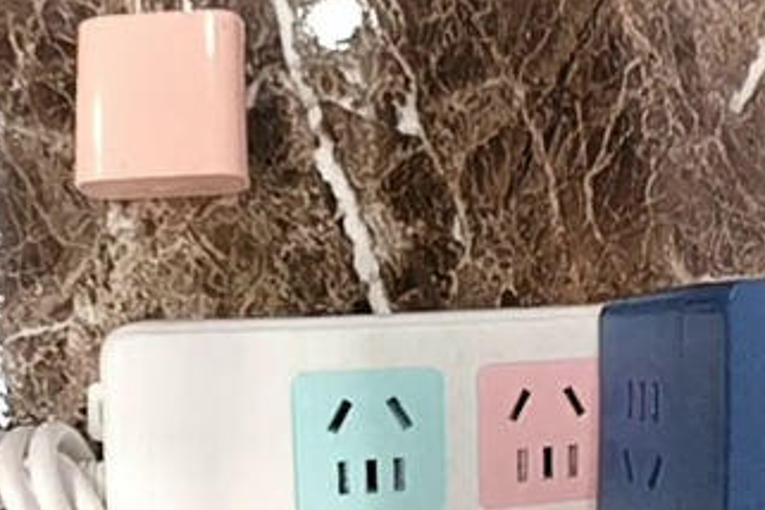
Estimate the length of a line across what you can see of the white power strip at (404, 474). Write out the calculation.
Real size ≈ 11.2 cm
Endpoints: (108, 487), (592, 467)
Apparent size = √((592 − 108)² + (487 − 467)²) = 484 px
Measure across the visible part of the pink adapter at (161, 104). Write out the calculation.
Real size ≈ 4.0 cm
Endpoints: (78, 106), (245, 103)
Apparent size = √((245 − 78)² + (106 − 103)²) = 167 px
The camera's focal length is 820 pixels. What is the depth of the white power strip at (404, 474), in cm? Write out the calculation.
Depth = focal length × real size ÷ apparent size = 820 × 11.2 ÷ 484 = 19.0 cm
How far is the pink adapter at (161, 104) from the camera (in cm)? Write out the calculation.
Depth = focal length × real size ÷ apparent size = 820 × 4.0 ÷ 167 = 19.6 cm
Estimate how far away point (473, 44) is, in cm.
22.0
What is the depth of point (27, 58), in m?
0.22
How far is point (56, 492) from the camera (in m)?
0.18
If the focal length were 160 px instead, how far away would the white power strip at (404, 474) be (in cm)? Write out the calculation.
Depth = focal length × real size ÷ apparent size = 160 × 11.2 ÷ 484 = 3.7 cm
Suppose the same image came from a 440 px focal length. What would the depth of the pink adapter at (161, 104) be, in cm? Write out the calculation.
Depth = focal length × real size ÷ apparent size = 440 × 4.0 ÷ 167 = 10.5 cm
